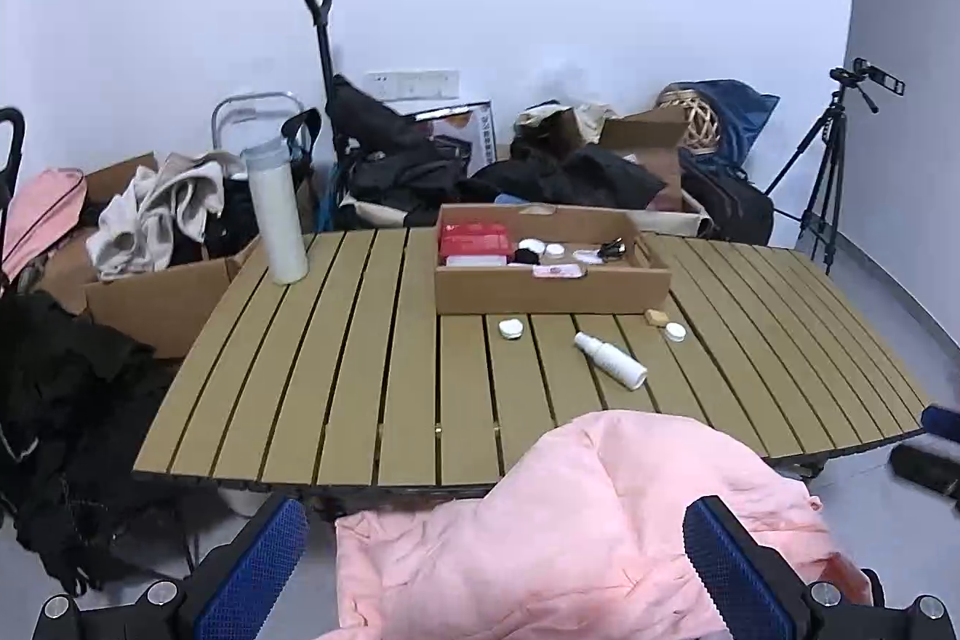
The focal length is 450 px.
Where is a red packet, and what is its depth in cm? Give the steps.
Position in the image: (475, 241)
Endpoints: (440, 243), (506, 237)
Span in pixels = √((506 − 440)² + (243 − 237)²) = 66 px
True span ≈ 9.8 cm
Depth = focal length × true span ÷ span in pixels = 450 × 9.8 ÷ 66 = 66.8 cm
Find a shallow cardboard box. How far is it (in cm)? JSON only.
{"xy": [551, 284], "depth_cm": 53.7}
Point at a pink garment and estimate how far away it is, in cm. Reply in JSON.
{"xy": [569, 561], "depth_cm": 24.7}
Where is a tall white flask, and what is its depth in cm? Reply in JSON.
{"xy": [275, 215], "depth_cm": 54.1}
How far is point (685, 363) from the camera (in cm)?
51.2
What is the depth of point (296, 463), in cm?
38.7
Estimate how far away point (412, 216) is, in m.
0.796
